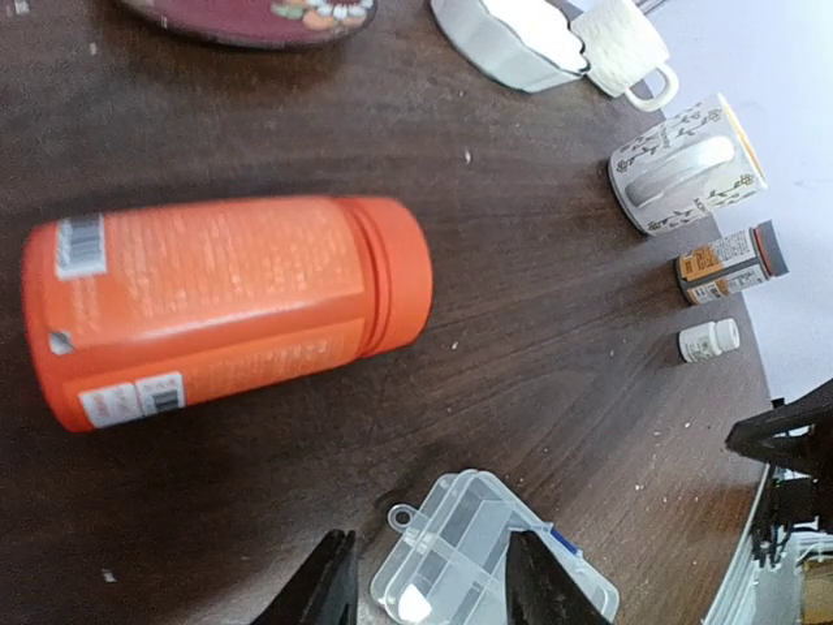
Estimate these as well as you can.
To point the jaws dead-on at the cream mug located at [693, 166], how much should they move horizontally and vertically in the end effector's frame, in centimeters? The in-plane displacement from the gripper axis to the cream mug located at [693, 166] amounts to 17.3 cm to the right and 8.4 cm up.
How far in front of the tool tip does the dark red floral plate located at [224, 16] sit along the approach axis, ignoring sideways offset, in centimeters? Roughly 13.8 cm.
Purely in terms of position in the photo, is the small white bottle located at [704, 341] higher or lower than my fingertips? The small white bottle located at [704, 341] is higher in the photo.
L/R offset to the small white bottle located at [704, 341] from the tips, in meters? Looks like 0.227 m to the right.
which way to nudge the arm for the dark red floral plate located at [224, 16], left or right Left!
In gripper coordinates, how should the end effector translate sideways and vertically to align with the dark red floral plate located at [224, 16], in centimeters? To center the dark red floral plate located at [224, 16] on the tool axis, the gripper moves 9.9 cm to the left and 15.6 cm up.
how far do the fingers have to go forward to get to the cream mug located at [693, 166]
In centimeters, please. The cream mug located at [693, 166] is 20.3 cm ahead.
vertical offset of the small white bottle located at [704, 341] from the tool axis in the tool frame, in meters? In the end effector's frame, the vertical correction needed to align with the small white bottle located at [704, 341] is 0.055 m down.
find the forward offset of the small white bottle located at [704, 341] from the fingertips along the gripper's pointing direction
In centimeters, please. Around 22.2 cm to go.
